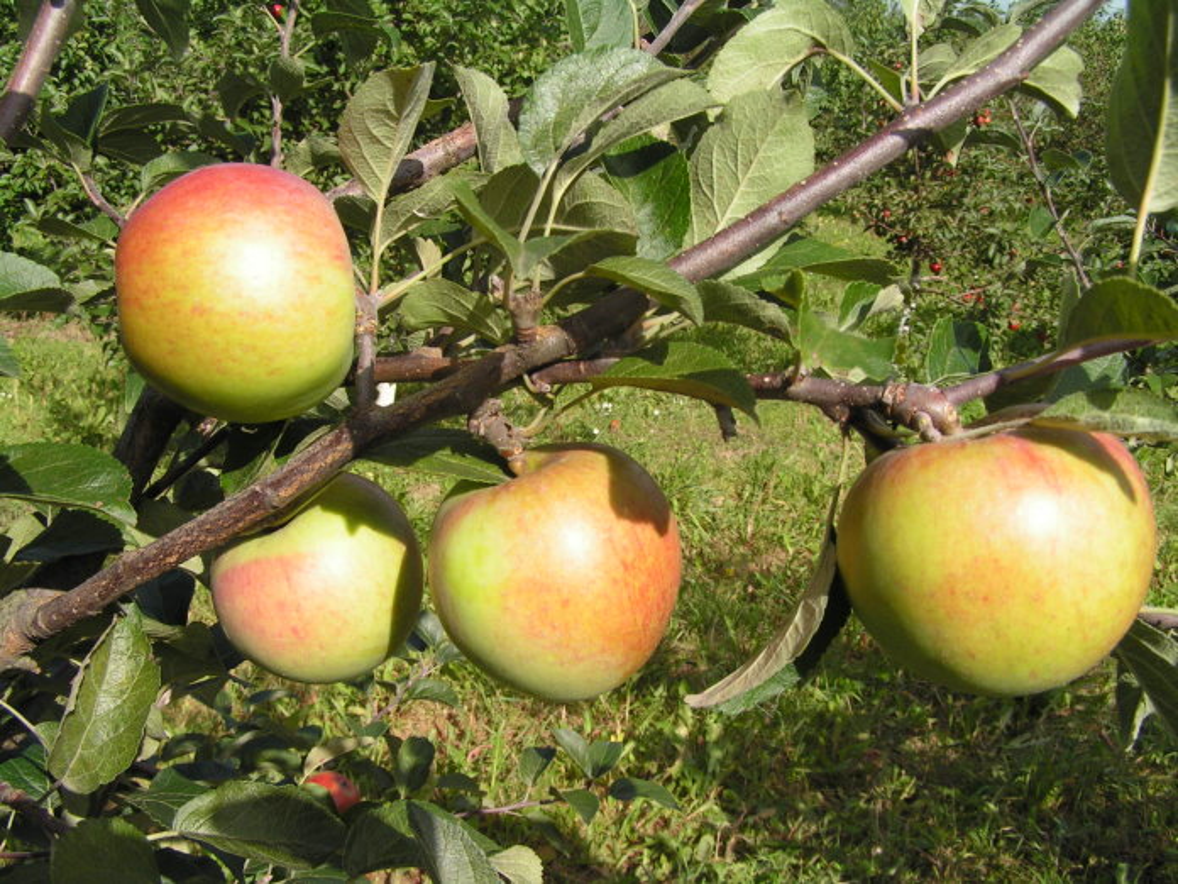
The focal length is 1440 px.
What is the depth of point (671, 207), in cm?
39.3
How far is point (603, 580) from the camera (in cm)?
39.5
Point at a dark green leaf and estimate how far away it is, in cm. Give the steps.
Position in the image: (107, 710)
Opposite edges: (75, 791), (139, 618)
Span in the image = sqrt((139 - 75)**2 + (791 - 618)**2) = 184 px
Physical span ~ 5.5 cm
Depth = focal length * physical span / span in the image = 1440 * 5.5 / 184 = 43.0 cm
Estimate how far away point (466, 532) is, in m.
0.395
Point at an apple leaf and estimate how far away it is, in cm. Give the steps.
Position in the image: (781, 644)
Opposite edges: (726, 712), (831, 507)
Span in the image = sqrt((831 - 726)**2 + (712 - 507)**2) = 230 px
Physical span ~ 6.2 cm
Depth = focal length * physical span / span in the image = 1440 * 6.2 / 230 = 38.8 cm
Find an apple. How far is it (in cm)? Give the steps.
Position in the image: (1001, 558)
Opposite edges: (845, 574), (1153, 537)
Span in the image = sqrt((1153 - 845)**2 + (574 - 537)**2) = 310 px
Physical span ~ 7.9 cm
Depth = focal length * physical span / span in the image = 1440 * 7.9 / 310 = 36.7 cm
